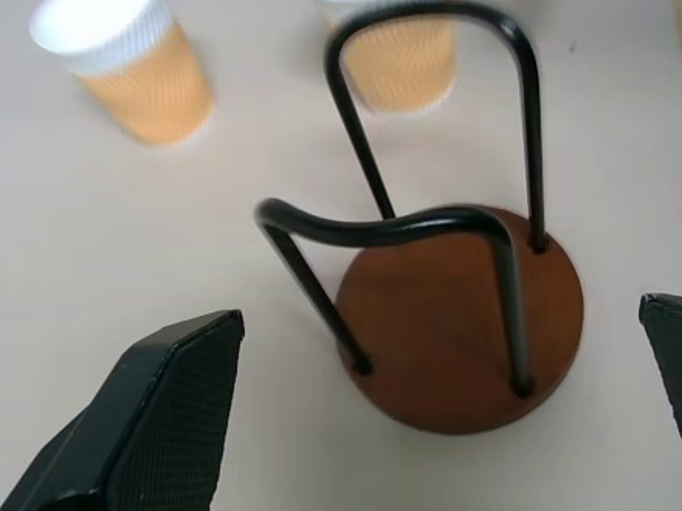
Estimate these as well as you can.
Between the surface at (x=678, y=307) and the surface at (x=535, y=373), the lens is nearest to the surface at (x=678, y=307).
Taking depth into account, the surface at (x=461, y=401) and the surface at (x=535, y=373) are 0.029 m apart.
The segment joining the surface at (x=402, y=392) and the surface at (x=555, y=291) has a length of 0.072 m.
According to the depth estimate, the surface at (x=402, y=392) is 0.235 m from the camera.
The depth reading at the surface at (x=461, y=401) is 0.227 m.
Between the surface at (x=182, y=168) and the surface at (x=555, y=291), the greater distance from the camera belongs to the surface at (x=182, y=168).
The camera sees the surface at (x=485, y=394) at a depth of 0.225 m.
